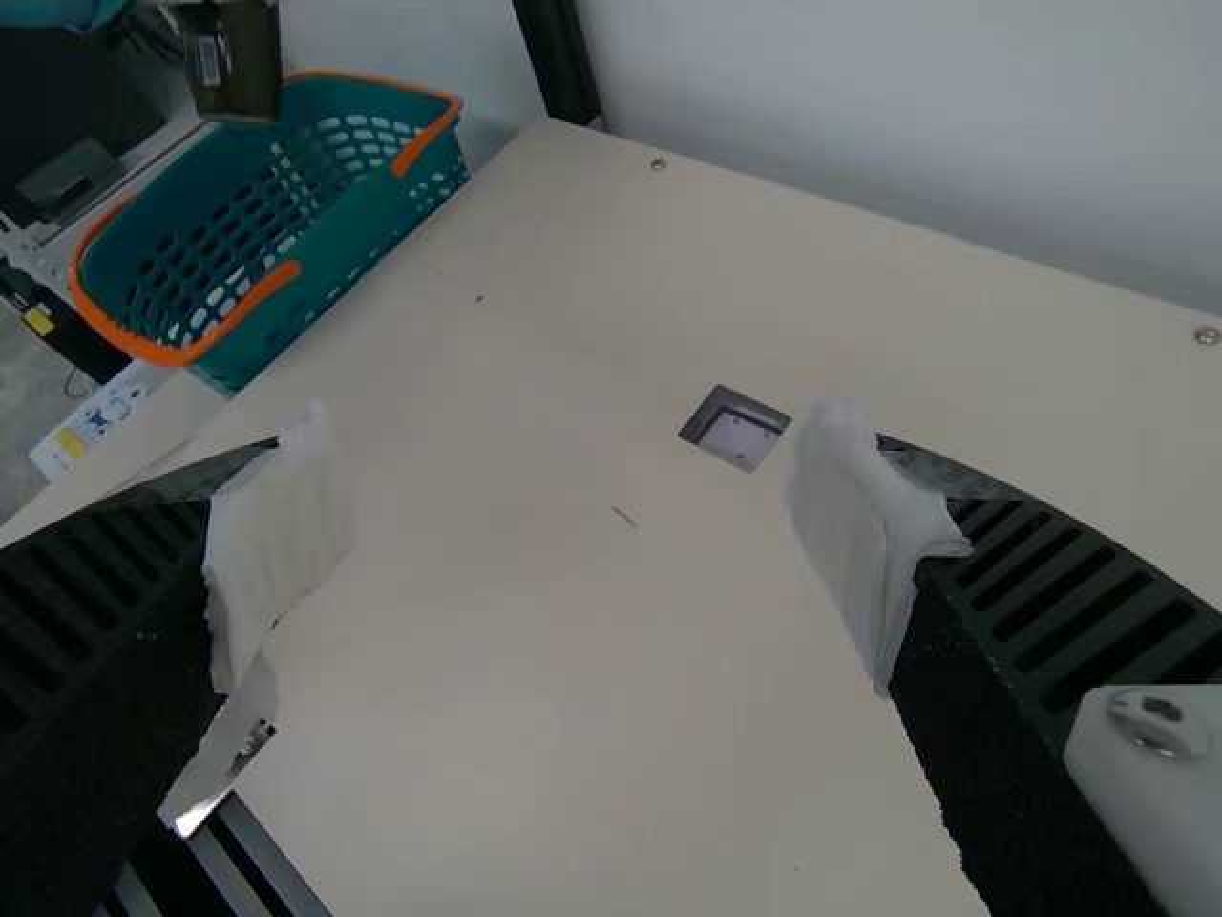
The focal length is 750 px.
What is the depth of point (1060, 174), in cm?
51.9
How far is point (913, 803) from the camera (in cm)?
38.0
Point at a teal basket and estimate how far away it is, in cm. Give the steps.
Location: (205, 272)
Opposite edges: (123, 348), (406, 86)
Size in pixels = √((406 - 123)² + (348 - 86)²) = 386 px
Actual size ≈ 38.6 cm
Distance from the camera = focal length · actual size / size in pixels = 750 · 38.6 / 386 = 75.0 cm
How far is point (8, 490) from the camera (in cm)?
117.8
